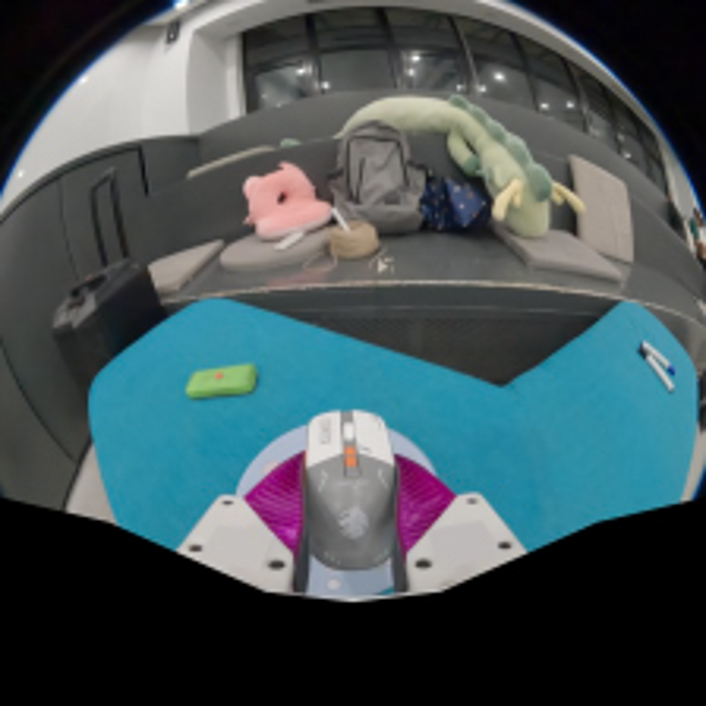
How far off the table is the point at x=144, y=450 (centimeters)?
0.0 centimetres
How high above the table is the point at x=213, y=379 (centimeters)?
2.2 centimetres
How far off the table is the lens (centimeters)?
25.8 centimetres
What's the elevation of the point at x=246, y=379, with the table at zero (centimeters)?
2.0 centimetres
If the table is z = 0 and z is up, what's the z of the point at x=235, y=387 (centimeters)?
1.7 centimetres
